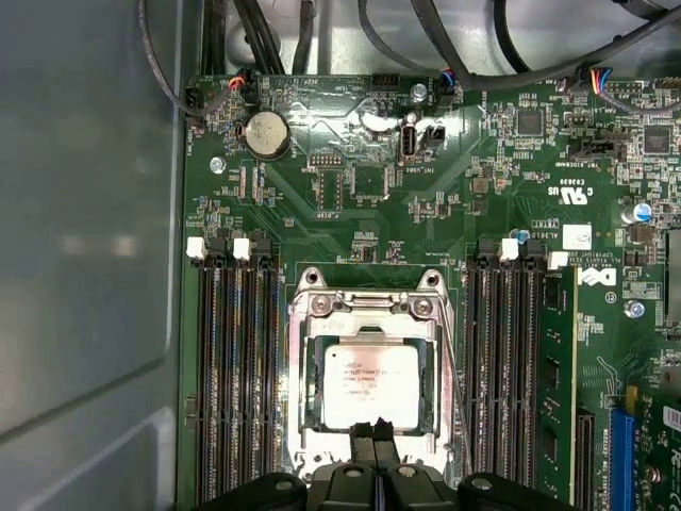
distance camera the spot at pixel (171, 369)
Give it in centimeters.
19.6 centimeters
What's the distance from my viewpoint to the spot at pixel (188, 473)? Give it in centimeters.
19.8 centimeters
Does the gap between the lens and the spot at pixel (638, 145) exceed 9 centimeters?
yes
